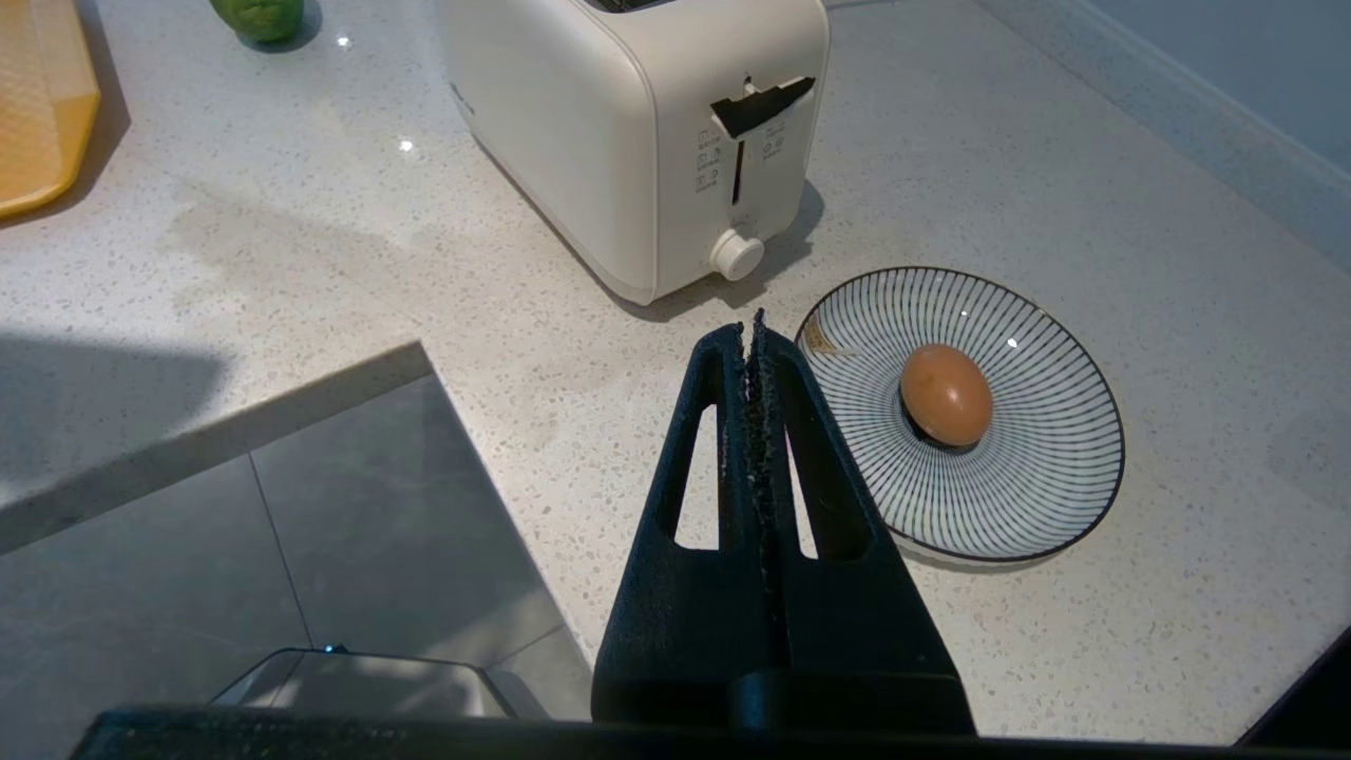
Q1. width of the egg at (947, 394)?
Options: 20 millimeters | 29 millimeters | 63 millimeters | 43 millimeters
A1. 43 millimeters

